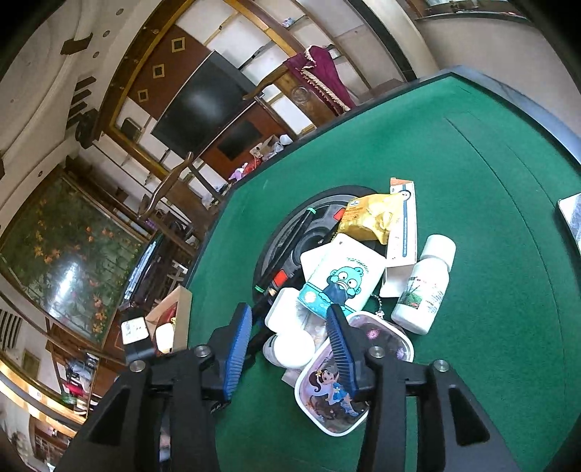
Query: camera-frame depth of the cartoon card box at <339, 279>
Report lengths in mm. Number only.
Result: 196
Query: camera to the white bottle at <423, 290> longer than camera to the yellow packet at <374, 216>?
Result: no
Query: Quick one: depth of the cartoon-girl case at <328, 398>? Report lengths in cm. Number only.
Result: 14.2
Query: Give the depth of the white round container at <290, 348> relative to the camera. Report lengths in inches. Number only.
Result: 6.4
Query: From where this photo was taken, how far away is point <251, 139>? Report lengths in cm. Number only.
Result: 216.7
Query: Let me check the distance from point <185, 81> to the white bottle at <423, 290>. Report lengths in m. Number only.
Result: 2.540
